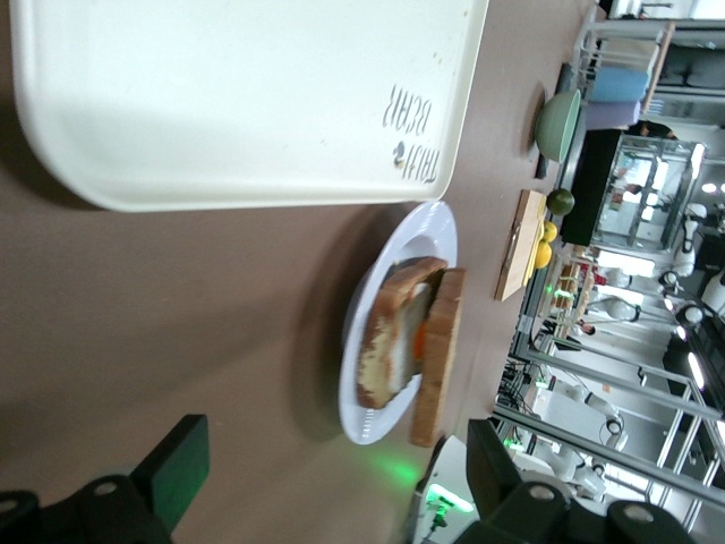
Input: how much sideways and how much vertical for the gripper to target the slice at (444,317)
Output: 6.5cm right, 2.1cm up
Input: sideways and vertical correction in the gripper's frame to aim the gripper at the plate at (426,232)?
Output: 6.2cm right, 8.1cm up
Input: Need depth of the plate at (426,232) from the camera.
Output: 37.7cm
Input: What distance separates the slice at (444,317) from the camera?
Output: 30.9cm
